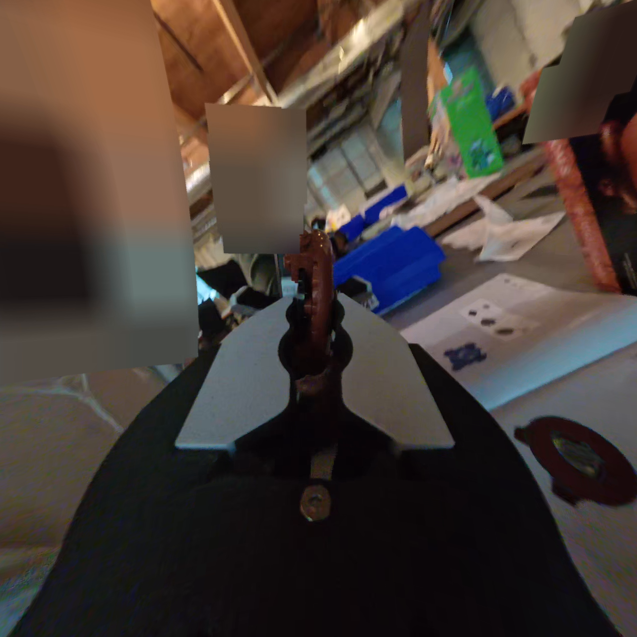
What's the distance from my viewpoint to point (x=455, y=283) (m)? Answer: 0.420 m
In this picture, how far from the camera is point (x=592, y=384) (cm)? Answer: 18.0 cm
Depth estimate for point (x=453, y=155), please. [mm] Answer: 818 mm
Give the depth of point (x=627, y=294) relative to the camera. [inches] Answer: 8.7 in
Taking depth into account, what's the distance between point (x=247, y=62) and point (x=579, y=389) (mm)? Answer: 4688 mm
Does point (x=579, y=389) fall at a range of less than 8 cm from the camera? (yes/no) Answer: No
